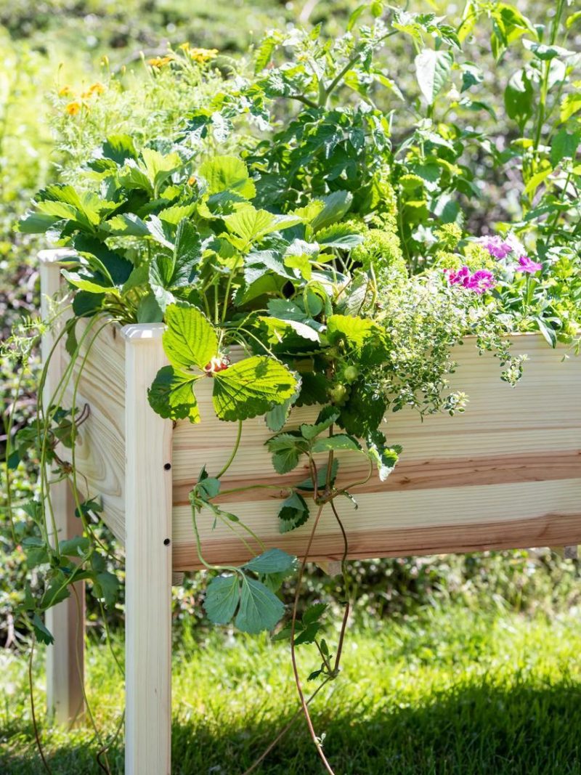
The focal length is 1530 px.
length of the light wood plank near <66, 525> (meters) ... 0.72
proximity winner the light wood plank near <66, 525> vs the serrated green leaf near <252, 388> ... serrated green leaf
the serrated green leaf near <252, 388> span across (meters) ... 0.06
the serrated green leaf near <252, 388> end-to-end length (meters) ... 0.09
